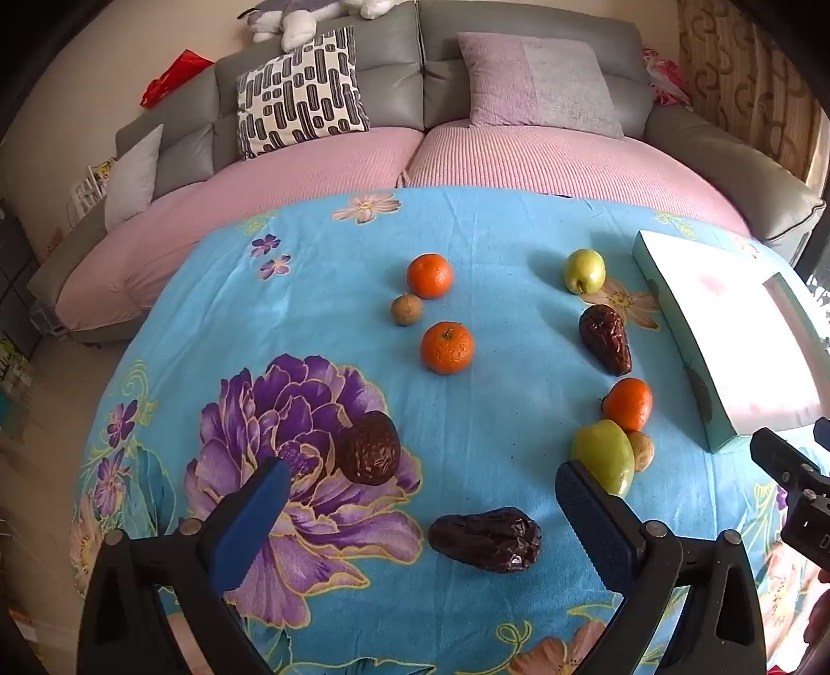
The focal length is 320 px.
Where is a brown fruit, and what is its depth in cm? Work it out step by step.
Position in the image: (370, 444)
Opposite edges: (351, 427), (391, 477)
Apparent span = √((391 - 351)² + (477 - 427)²) = 64 px
Real span ≈ 3.6 cm
Depth = focal length · real span / apparent span = 320 · 3.6 / 64 = 18.0 cm
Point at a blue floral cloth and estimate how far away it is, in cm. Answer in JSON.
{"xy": [269, 343], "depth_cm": 25.0}
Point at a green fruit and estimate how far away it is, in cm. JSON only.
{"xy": [600, 446], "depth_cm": 14.8}
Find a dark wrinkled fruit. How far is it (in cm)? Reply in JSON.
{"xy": [502, 540], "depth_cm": 12.6}
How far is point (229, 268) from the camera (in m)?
0.33
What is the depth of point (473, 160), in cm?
45.6
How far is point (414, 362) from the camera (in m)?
0.23
